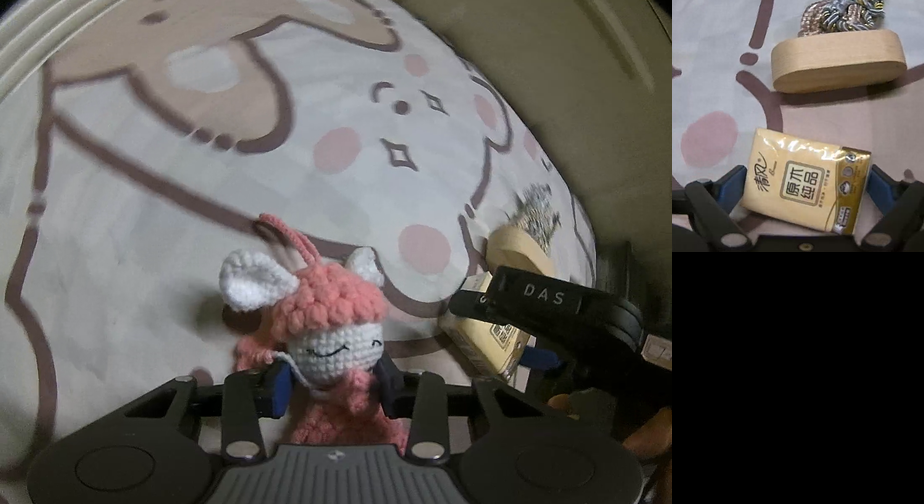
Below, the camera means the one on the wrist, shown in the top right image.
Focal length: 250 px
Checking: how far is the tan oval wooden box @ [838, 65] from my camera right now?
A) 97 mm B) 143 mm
B
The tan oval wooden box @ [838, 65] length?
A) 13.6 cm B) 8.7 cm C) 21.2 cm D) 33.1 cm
B
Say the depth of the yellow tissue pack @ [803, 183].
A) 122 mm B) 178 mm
A
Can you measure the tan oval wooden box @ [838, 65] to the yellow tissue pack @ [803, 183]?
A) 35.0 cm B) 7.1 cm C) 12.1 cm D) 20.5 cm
B
